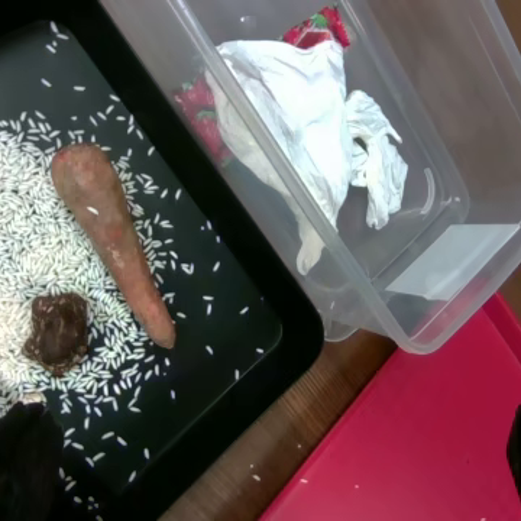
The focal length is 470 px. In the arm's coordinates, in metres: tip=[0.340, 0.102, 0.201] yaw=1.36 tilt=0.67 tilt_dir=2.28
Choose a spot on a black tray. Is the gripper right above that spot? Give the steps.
Black tray: pixel (242, 310)
Spot straight below the gripper: (132, 334)
Error right in the picture ~ 0.071 m
Error up in the picture ~ 0.014 m
Picture right, in the arm's axes = (cos(yaw), sin(yaw)) = (cos(1.36), sin(1.36)) = (0.209, 0.978)
Picture up, in the arm's axes = (-sin(yaw), cos(yaw)) = (-0.978, 0.209)
Move = error right * picture right + error up * picture up = 0.071 * (0.209, 0.978) + 0.014 * (-0.978, 0.209) = (0.001, 0.072) m
Target = tip + move = (0.340, 0.102) + (0.001, 0.072) = (0.341, 0.174) m
Distance to move = sqrt(0.001**2 + 0.072**2) = 0.072 m
Lined up (within 0.02 m)? 0.072 >= 0.02, so no
